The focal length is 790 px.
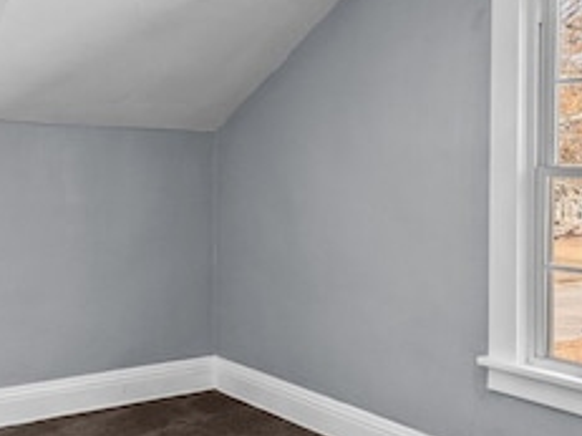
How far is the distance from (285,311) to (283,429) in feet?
1.92

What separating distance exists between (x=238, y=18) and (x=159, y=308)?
1656 millimetres

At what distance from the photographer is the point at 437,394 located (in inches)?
139

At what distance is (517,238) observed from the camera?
329 cm

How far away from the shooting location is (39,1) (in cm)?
297

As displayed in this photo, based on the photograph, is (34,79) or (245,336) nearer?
(34,79)

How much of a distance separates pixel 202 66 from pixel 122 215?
0.91 meters

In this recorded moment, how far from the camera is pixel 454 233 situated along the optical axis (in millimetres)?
3487

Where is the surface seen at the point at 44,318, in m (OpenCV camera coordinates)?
(-1.25, 0.52, 3.88)

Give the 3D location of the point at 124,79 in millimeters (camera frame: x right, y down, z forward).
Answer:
(-800, -670, 3733)

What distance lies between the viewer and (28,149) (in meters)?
3.77

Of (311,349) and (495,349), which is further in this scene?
(311,349)

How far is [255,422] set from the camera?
4.06 meters

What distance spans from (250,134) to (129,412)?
5.28 ft

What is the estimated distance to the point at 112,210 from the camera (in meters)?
4.13

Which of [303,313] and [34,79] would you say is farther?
[303,313]

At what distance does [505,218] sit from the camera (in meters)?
3.31

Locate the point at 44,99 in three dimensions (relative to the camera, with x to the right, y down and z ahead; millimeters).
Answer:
(-1170, -567, 3611)

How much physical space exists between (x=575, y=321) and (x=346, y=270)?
100 cm

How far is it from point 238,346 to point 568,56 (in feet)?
7.21

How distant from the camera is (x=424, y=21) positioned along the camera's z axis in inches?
140
